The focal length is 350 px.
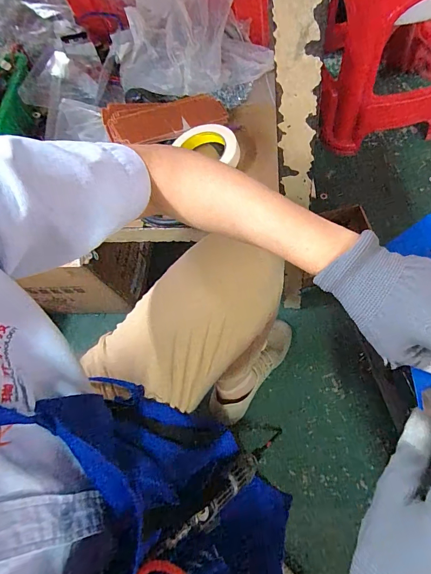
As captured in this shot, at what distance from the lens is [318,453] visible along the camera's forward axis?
27.39 inches

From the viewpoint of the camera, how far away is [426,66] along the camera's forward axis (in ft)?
3.153

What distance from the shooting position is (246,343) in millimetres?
460

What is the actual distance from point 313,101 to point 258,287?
0.701ft

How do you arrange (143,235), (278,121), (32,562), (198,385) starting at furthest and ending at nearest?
(143,235), (198,385), (278,121), (32,562)

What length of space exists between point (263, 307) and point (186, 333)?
0.326 ft

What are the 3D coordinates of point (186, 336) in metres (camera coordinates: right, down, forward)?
(-0.028, 0.057, 0.444)

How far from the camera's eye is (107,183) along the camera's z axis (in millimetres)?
283

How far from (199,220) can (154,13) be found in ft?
1.677

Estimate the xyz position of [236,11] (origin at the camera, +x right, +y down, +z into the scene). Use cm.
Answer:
(4.4, -52.1, 59.5)

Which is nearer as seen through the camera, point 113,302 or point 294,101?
point 294,101

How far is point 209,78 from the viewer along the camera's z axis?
57.2cm

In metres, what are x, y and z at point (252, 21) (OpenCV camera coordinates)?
(0.075, -0.516, 0.609)

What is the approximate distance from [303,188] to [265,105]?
0.276 m

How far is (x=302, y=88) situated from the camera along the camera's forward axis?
0.275 m

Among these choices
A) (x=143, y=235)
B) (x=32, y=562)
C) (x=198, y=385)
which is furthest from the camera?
(x=143, y=235)

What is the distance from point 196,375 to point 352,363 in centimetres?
41.9

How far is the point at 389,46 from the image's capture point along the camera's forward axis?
92.1 centimetres

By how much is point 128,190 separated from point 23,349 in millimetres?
144

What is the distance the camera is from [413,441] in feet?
0.735

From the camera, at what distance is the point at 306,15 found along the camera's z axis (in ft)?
0.724

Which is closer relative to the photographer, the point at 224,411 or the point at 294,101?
the point at 294,101

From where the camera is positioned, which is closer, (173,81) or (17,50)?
(173,81)
